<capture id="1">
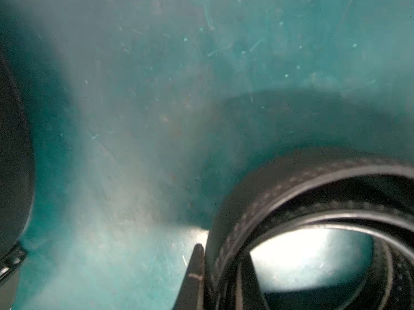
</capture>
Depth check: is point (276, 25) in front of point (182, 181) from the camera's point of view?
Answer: Yep
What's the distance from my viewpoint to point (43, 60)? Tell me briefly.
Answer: About 9.5 cm from the camera.
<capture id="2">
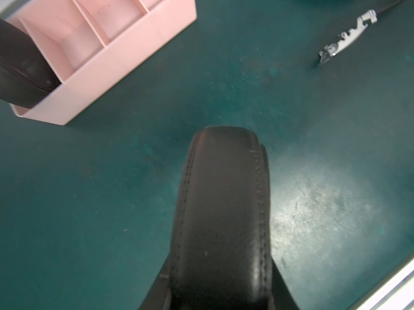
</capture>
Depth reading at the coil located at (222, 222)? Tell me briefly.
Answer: Close to 6.7 cm.
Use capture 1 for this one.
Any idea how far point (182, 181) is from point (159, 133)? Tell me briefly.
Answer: It comes to 2.6 cm.
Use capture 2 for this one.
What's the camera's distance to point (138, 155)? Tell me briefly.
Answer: Looks like 30.9 cm.
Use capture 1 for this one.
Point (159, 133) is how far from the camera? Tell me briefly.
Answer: I'd say 9.7 cm.
